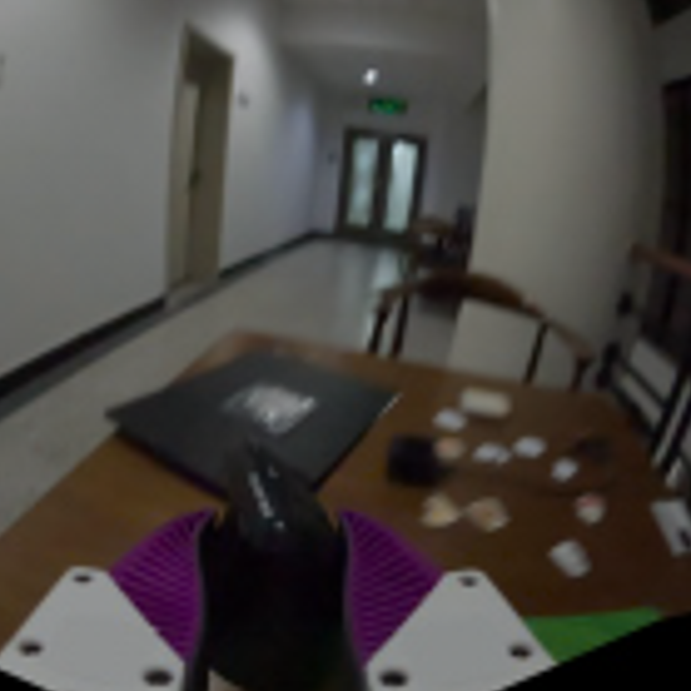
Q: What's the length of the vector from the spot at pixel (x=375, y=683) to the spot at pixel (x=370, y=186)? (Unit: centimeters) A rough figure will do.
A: About 706cm.
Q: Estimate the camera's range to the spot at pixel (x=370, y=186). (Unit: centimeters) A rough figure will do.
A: The camera is 662cm from the spot at pixel (x=370, y=186).
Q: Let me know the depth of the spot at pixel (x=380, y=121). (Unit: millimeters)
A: Roughly 6212mm.
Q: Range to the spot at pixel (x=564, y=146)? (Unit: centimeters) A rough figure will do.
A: Close to 128cm.
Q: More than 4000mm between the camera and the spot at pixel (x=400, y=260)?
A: yes
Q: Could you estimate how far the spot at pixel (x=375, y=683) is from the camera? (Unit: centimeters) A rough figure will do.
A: Depth: 6cm.
